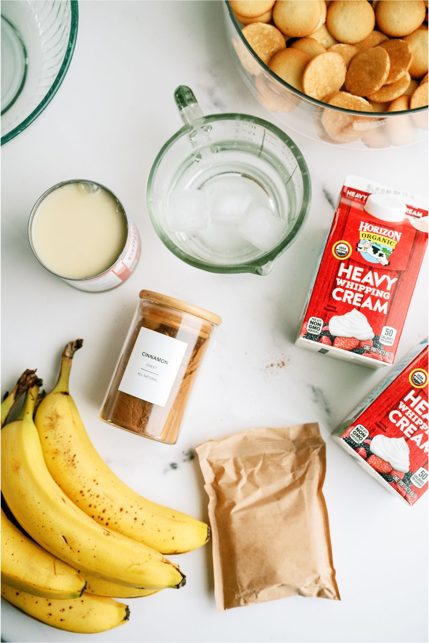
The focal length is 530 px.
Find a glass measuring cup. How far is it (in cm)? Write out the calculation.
Position in the image: (226, 174)
Edge pixels: (178, 88), (271, 268)
Apparent size = √((271 - 178)² + (268 - 88)²) = 203 px
Real size ≈ 16.5 cm
Distance = focal length × real size / apparent size = 530 × 16.5 / 203 = 43.1 cm
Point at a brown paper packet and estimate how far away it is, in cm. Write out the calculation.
Position in the image: (268, 515)
Edge pixels: (262, 429), (273, 598)
Apparent size = √((273 - 262)² + (598 - 429)²) = 169 px
Real size ≈ 13.9 cm
Distance = focal length × real size / apparent size = 530 × 13.9 / 169 = 43.6 cm
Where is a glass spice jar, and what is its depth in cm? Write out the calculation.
Position in the image: (159, 367)
Edge pixels: (134, 433), (182, 302)
Apparent size = √((182 - 134)² + (433 - 302)²) = 140 px
Real size ≈ 10.6 cm
Distance = focal length × real size / apparent size = 530 × 10.6 / 140 = 40.1 cm
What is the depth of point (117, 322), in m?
0.46
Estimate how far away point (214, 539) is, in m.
0.44
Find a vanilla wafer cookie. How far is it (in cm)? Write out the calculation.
Position in the image: (368, 71)
Edge pixels: (352, 93), (384, 49)
Apparent size = √((384 - 352)² + (93 - 49)²) = 54 px
Real size ≈ 4.0 cm
Distance = focal length × real size / apparent size = 530 × 4.0 / 54 = 39.3 cm
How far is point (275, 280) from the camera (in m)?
0.46
